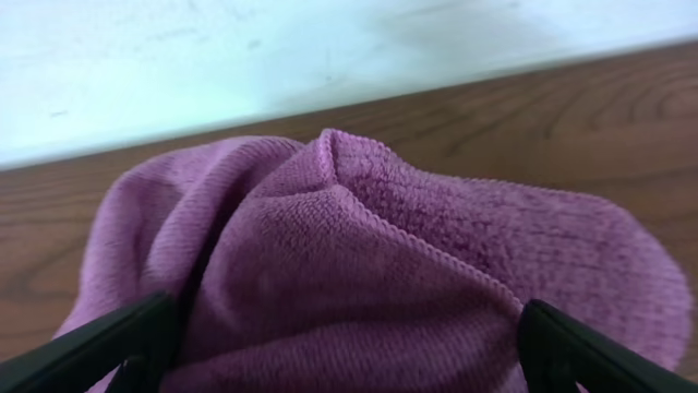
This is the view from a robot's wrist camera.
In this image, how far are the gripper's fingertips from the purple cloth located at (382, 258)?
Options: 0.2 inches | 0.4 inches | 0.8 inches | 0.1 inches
0.8 inches
